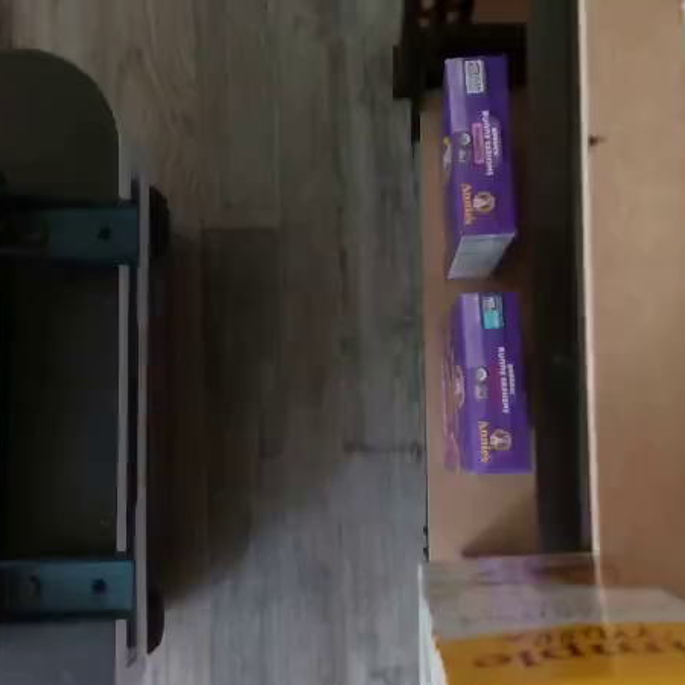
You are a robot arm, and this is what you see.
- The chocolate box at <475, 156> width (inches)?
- 2.2 inches
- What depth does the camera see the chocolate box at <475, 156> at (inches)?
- 27.7 inches
